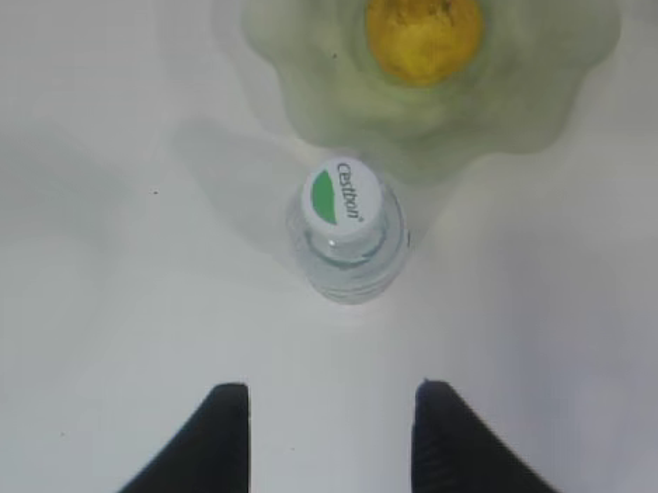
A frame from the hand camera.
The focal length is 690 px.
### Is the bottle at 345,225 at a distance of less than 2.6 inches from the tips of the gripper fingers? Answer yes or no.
no

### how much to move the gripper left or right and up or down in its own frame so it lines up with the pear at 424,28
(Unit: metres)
0.057 to the right, 0.049 up

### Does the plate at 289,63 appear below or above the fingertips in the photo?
above

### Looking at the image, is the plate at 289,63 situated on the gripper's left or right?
left

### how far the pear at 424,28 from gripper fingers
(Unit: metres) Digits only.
0.322

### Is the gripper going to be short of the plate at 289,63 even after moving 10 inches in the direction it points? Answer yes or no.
yes

